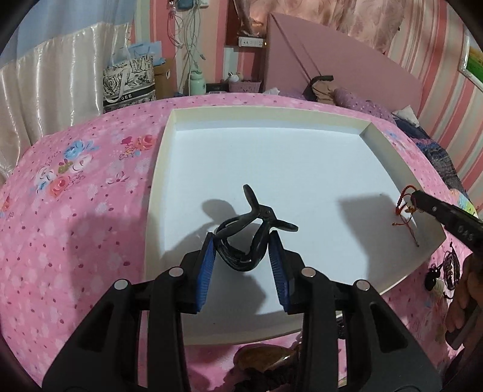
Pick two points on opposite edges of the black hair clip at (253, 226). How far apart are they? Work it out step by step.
True span ≈ 4.4 cm
Edges: (225, 261), (270, 207)
Span in the image = √((270 − 225)² + (261 − 207)²) = 70 px
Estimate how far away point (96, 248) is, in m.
0.126
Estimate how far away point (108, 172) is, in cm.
18.0
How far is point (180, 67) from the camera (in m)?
0.884
